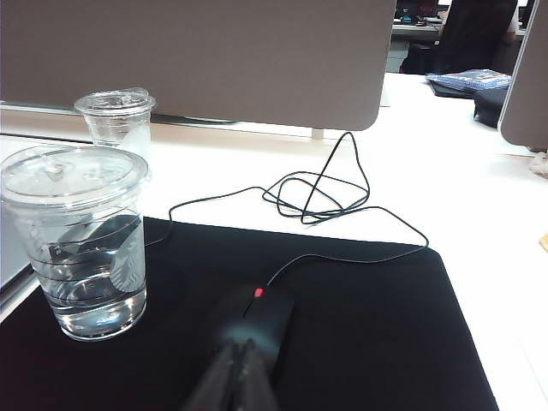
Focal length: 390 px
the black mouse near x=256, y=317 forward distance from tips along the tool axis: 5.2 inches.
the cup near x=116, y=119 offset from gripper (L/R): 7.6 inches to the left.
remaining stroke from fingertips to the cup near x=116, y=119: 15.1 inches.
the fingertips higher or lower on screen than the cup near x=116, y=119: Lower.
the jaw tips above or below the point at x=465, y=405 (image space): Above.
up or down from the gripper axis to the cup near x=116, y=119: Down.
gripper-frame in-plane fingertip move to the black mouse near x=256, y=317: 0.4 inches to the left, 5.2 inches down.
